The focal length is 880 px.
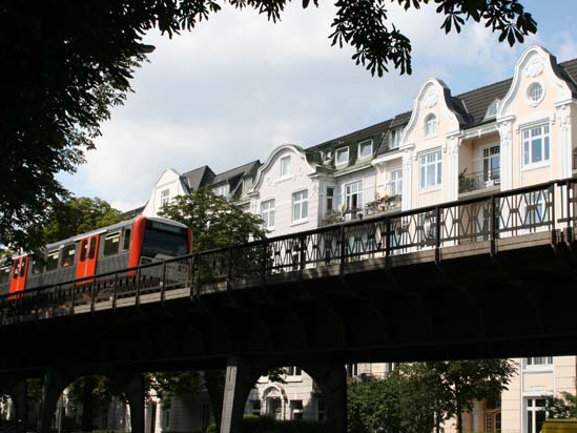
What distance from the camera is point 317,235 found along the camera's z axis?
24805 millimetres

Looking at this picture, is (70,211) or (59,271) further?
(59,271)

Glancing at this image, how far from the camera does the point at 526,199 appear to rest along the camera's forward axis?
1980cm

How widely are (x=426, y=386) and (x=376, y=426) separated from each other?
5.20 meters

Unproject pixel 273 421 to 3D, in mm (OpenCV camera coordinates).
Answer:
(-898, 12648, 54624)

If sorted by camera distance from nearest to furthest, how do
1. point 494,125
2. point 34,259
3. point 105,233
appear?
point 34,259 → point 105,233 → point 494,125

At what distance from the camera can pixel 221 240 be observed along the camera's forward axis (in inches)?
1897

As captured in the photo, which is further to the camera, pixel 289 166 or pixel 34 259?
pixel 289 166

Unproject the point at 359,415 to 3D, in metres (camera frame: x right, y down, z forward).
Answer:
(3.95, 11.00, 48.81)

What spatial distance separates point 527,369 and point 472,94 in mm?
17454

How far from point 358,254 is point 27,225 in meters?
11.7

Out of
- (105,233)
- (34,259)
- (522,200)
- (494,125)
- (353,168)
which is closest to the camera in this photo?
(522,200)

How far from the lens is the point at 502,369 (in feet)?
141

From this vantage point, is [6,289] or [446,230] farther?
[6,289]

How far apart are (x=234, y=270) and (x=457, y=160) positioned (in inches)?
1045

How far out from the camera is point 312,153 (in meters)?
64.6

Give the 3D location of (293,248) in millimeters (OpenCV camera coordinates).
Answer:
(152, 915, 25274)

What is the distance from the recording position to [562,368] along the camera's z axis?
158 feet

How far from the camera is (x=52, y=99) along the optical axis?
964 centimetres

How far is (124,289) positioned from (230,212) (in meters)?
18.3

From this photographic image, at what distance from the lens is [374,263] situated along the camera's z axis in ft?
72.7

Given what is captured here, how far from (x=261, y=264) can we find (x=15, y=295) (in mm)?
17086

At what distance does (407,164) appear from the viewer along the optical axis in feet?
176
